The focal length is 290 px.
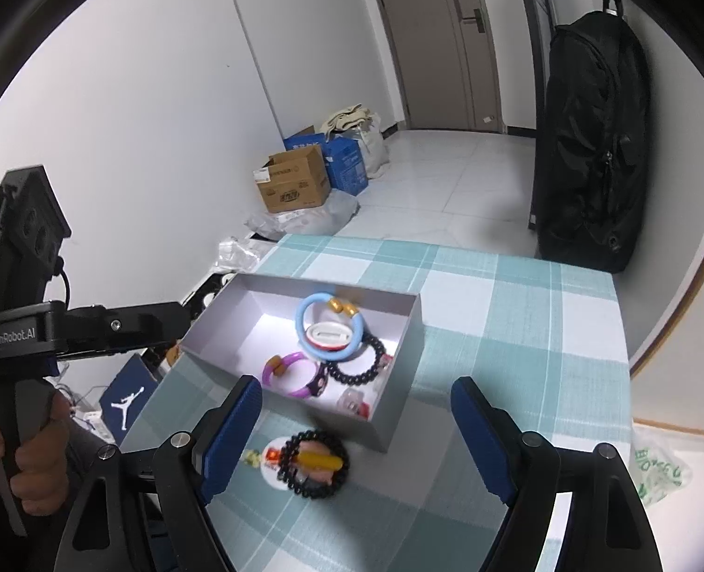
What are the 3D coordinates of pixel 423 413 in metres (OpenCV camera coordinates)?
(0.052, 0.091, 0.189)

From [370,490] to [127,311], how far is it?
17.6cm

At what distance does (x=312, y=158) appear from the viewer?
107.6 centimetres

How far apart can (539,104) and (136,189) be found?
1.33 metres

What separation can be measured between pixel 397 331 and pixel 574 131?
1.114ft

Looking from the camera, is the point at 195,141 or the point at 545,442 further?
the point at 195,141

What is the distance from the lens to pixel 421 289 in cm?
28.3

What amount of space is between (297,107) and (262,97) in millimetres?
251

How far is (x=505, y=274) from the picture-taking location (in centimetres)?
26.7

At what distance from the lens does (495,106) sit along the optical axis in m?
1.74

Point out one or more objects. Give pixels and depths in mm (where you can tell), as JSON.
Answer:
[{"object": "black backpack", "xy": [592, 132]}, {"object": "teal checked tablecloth", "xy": [513, 314], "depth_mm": 230}, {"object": "purple bangle", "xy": [269, 375]}, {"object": "blue bangle", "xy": [303, 309]}, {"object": "shallow grey box", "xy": [220, 314], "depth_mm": 252}, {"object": "black bead bracelet", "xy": [374, 365]}]

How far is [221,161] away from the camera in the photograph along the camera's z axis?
1016 millimetres

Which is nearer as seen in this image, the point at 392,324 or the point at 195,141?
the point at 392,324

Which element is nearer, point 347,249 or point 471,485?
point 471,485

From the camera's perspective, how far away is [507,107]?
1692 mm

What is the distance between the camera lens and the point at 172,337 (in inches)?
4.62

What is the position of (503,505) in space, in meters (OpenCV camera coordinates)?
(0.094, 0.136, 0.121)

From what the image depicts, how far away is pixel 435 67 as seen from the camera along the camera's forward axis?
5.728 feet
